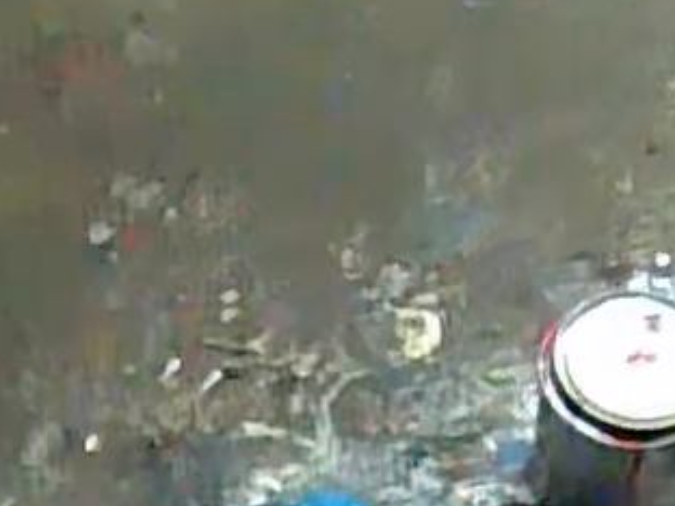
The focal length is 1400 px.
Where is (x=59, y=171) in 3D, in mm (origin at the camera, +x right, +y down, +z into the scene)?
(-210, -62, 1110)

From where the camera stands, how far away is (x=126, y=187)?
1082 mm

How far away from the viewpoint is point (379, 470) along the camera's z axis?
92.1 cm

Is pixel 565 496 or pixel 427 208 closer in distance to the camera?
pixel 565 496

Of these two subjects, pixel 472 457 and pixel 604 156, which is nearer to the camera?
pixel 472 457

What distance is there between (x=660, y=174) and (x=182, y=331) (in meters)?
0.381

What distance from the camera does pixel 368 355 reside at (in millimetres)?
976

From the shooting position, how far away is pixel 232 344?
98.0 cm

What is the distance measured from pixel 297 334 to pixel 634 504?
0.266 metres

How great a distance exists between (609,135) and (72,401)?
1.490 feet

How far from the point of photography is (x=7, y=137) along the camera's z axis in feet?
3.639

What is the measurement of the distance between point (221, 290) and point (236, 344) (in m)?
0.052

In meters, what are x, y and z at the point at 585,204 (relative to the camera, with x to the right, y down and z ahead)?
(0.187, -0.037, 1.050)

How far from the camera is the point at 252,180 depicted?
110.9cm

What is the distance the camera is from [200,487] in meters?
0.921

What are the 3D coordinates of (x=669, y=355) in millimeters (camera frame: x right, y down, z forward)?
(194, 60, 803)

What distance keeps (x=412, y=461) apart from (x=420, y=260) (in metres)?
0.155

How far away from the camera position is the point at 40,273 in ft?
3.389

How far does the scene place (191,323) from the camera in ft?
3.287

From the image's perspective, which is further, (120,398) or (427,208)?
(427,208)

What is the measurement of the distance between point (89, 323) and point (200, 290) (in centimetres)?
7.9
